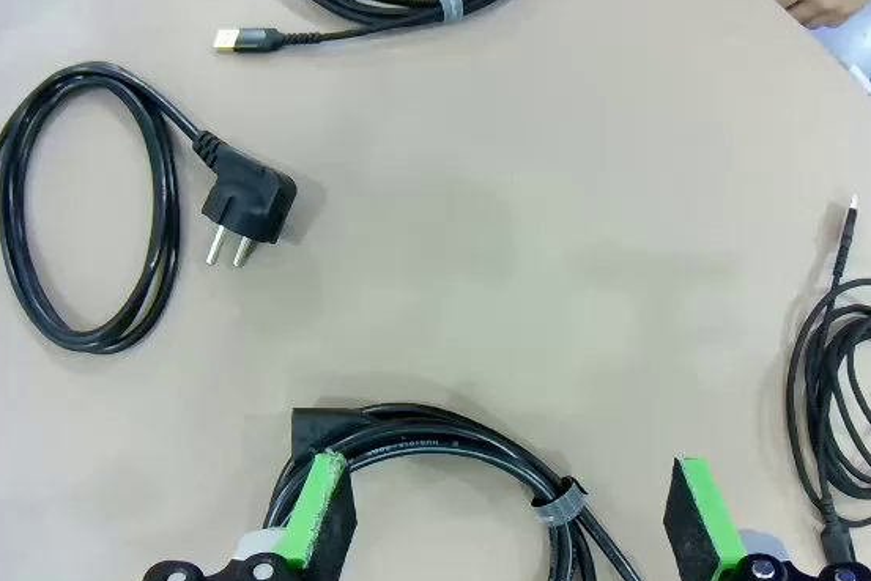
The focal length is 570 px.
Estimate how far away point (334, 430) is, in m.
0.221
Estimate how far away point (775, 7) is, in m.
0.315
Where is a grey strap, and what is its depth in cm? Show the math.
Position in the image: (567, 506)
Edges: (543, 521), (581, 491)
Apparent size = sqrt((581 - 543)**2 + (521 - 491)**2) = 48 px
Physical size ~ 2.1 cm
Distance from the camera = focal length * physical size / apparent size = 570 * 2.1 / 48 = 24.9 cm
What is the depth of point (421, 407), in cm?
24.1
